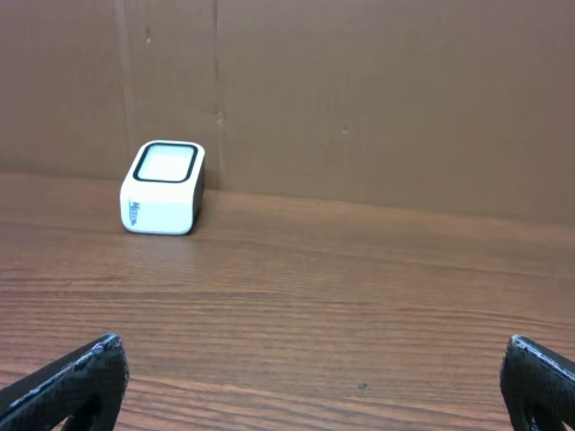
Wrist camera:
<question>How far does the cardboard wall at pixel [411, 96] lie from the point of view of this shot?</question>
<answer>Roughly 0.561 m</answer>
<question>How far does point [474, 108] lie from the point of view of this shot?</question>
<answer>Roughly 0.557 m</answer>
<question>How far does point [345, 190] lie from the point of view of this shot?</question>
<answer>Roughly 0.636 m</answer>
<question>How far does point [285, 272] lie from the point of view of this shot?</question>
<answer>Roughly 0.449 m</answer>
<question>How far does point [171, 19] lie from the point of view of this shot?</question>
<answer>Roughly 0.555 m</answer>
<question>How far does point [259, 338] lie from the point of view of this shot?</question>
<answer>Roughly 0.352 m</answer>
